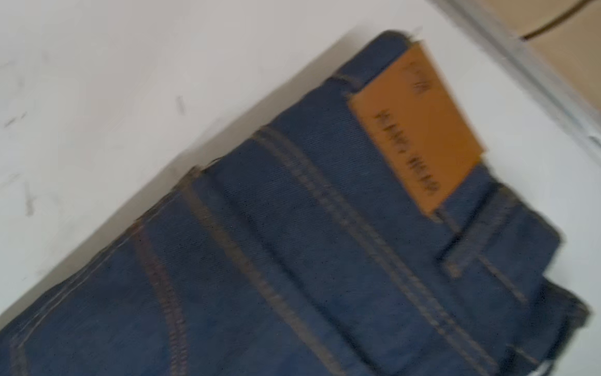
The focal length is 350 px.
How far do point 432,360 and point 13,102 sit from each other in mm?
296

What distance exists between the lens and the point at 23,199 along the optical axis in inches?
8.06

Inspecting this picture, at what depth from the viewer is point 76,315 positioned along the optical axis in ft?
0.583

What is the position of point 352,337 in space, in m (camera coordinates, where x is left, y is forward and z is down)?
(-0.025, 0.181, 0.072)

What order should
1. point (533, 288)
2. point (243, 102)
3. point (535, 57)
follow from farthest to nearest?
point (535, 57)
point (243, 102)
point (533, 288)

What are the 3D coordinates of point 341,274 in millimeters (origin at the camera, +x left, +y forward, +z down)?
(-20, 187, 43)

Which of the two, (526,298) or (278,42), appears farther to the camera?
(278,42)

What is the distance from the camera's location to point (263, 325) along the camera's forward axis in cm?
18.0

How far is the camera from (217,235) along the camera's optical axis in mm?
191

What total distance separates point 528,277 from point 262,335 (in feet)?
0.467

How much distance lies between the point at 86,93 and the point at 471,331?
266mm

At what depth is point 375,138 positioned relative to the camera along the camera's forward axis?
203mm

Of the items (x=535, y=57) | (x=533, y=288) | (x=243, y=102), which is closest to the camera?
(x=533, y=288)

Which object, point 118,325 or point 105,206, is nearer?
point 118,325

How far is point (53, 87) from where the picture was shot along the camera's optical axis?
0.722 ft

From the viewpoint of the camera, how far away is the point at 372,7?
25.1 centimetres

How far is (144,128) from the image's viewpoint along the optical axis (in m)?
0.221

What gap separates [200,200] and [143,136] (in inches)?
2.60

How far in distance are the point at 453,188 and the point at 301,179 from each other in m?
0.084

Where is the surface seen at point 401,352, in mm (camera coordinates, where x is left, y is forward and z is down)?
(-49, 180, 77)

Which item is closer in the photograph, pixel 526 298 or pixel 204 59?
pixel 526 298

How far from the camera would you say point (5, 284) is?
0.194 metres

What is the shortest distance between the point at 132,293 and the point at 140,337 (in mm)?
23
